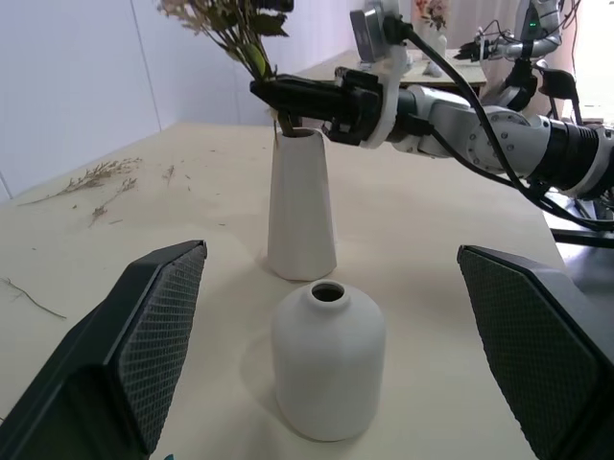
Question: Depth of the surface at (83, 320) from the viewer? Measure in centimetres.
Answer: 6.5 cm.

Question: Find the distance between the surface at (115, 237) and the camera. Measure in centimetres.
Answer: 48.5 cm.

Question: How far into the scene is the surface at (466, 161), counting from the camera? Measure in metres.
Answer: 0.335 m.

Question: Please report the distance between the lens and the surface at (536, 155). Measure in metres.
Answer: 0.316 m.

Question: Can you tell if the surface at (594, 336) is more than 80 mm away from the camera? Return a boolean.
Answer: False

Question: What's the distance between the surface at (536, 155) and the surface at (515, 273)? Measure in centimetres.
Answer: 29.2 cm.

